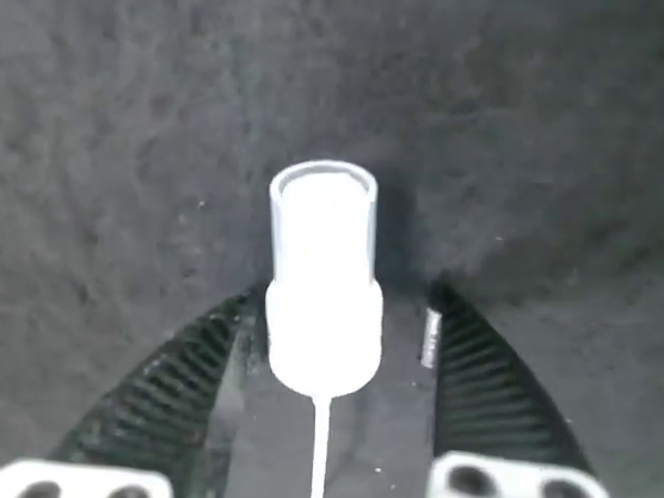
Query: For the log: distance between the surface at x=276, y=184 and the surface at x=100, y=385? Answer in a sentence.
Result: The surface at x=276, y=184 and the surface at x=100, y=385 sit about 4 inches from each other.
Query: The surface at x=334, y=466 is how far from the camera? Tell me briefly.
Result: The depth of the surface at x=334, y=466 is 7 inches.
Query: camera to the surface at x=442, y=121 distance pls
Answer in a sentence.
Result: From where the picture was taken, the surface at x=442, y=121 is about 3 inches away.
Query: The surface at x=145, y=435 — depth? Answer in a sentence.
Result: From where the picture was taken, the surface at x=145, y=435 is about 4 inches away.
Query: distance from the surface at x=145, y=435 to the surface at x=577, y=174? Answer in a sentence.
Result: The Euclidean distance from the surface at x=145, y=435 to the surface at x=577, y=174 measures 3 inches.
Query: In three-dimensional space, how far apart are the surface at x=334, y=466 and the surface at x=442, y=121? Answer in a sentence.
Result: The distance from the surface at x=334, y=466 to the surface at x=442, y=121 is 5 inches.
Query: Who's farther from the camera here, the surface at x=100, y=385 or the surface at x=276, y=184? Answer in a sentence.
Result: Of the surface at x=100, y=385 and the surface at x=276, y=184, the more remote from the camera is the surface at x=100, y=385.
Query: how about the surface at x=577, y=174, is it farther than 2 inches from the camera
Result: yes
